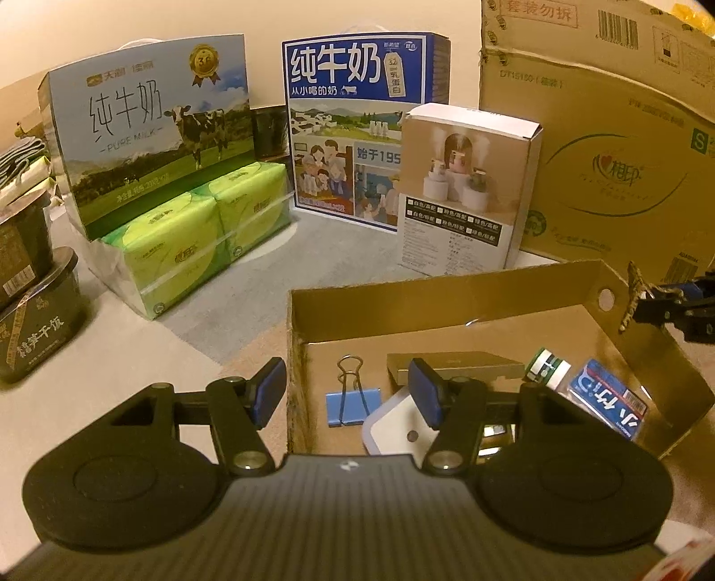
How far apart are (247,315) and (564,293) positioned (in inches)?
13.53

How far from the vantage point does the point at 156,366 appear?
10.84 inches

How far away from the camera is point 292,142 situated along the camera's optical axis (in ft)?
1.567

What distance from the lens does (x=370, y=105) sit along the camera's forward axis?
1.261 feet

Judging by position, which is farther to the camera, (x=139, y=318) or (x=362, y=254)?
(x=362, y=254)

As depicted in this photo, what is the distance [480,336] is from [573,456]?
0.856 feet

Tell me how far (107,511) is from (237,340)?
0.277m

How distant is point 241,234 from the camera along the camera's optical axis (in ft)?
1.338

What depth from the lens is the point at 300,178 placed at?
0.513 meters

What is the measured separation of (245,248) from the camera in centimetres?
42.2

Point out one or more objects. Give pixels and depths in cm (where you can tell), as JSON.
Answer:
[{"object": "small green bottle", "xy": [547, 368], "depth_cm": 23.2}, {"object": "flat grey box", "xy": [455, 364]}, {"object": "blue packet", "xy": [612, 402], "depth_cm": 18.8}, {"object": "white product box", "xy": [464, 191], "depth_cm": 30.4}, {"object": "blue binder clip", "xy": [352, 407], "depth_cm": 23.0}, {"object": "large brown carton", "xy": [603, 148], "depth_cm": 29.4}]

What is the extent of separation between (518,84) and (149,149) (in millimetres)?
446

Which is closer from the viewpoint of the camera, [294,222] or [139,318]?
[139,318]

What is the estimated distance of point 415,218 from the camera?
356mm

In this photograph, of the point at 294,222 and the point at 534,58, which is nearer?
the point at 534,58

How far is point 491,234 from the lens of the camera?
1.015 ft

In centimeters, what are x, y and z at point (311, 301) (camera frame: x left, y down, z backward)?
(3.1, 1.4, -27.0)

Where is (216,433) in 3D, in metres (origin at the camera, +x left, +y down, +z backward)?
(0.031, 0.035, -0.068)
